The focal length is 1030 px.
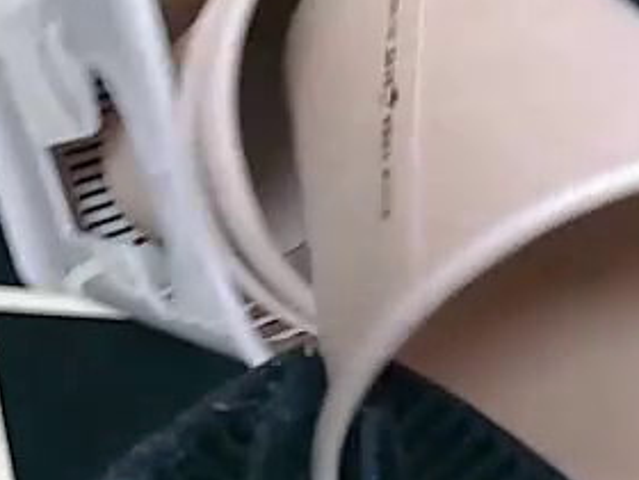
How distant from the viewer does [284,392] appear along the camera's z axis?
0.412ft

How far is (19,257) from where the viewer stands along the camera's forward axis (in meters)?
0.306

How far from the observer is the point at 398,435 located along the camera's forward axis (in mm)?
116

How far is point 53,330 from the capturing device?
0.312 m

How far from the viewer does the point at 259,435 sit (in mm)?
118
